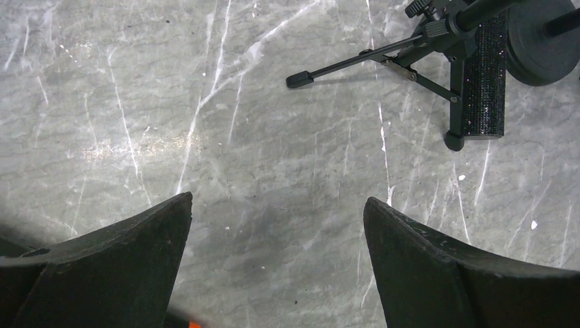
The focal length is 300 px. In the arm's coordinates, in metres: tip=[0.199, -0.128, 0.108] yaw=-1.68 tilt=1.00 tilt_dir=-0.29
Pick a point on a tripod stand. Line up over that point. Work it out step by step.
Tripod stand: at (444, 34)
Spot straight below the gripper: (249, 196)
Error right in the picture ≈ 0.116 m
Error up in the picture ≈ 0.112 m
Picture right, in the arm's axes = (cos(yaw), sin(yaw)) = (cos(-1.68), sin(-1.68)) = (-0.109, -0.994)
Picture up, in the arm's axes = (-sin(yaw), cos(yaw)) = (0.994, -0.109)
Move = error right × picture right + error up × picture up = 0.116 × (-0.109, -0.994) + 0.112 × (0.994, -0.109) = (0.099, -0.128) m
Goal = tip + move = (0.199, -0.128) + (0.099, -0.128) = (0.298, -0.256) m
Distance to move = √(0.099² + (-0.128)²) = 0.162 m
Lined up before the move (within 0.02 m)? 0.162 ≥ 0.02, so no
